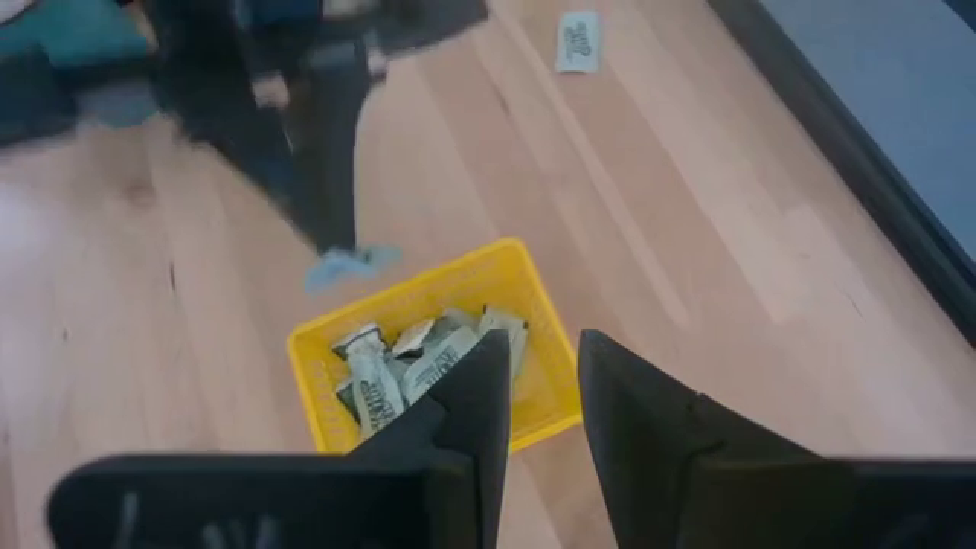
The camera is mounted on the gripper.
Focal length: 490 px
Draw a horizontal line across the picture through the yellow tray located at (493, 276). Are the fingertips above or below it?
Below
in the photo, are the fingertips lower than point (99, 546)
No
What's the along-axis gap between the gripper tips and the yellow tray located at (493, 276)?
Approximately 0.208 m
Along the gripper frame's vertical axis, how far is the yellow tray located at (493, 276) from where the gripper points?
Down: 0.061 m
